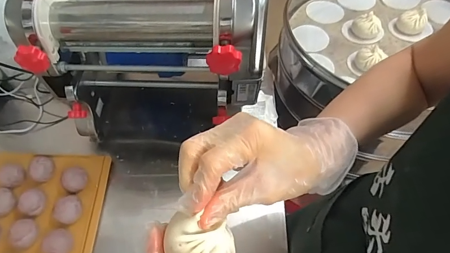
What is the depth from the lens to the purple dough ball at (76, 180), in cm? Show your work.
Edge pixels: (74, 166), (74, 194)
Real span parallel to the image plane ~ 5.7 cm
Span in the image = 194 - 166 = 28 px
Focal length ~ 330 px
Distance from the camera = focal length * real span / span in the image = 330 * 5.7 / 28 = 67.2 cm
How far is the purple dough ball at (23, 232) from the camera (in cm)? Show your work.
Edge pixels: (23, 218), (23, 249)
Real span parallel to the image plane ~ 6.0 cm
Span in the image = 249 - 218 = 31 px
Distance from the camera = focal length * real span / span in the image = 330 * 6.0 / 31 = 63.9 cm
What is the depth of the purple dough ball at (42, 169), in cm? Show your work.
Edge pixels: (41, 155), (41, 183)
Real span parallel to the image plane ~ 5.9 cm
Span in the image = 183 - 155 = 28 px
Distance from the camera = focal length * real span / span in the image = 330 * 5.9 / 28 = 69.5 cm
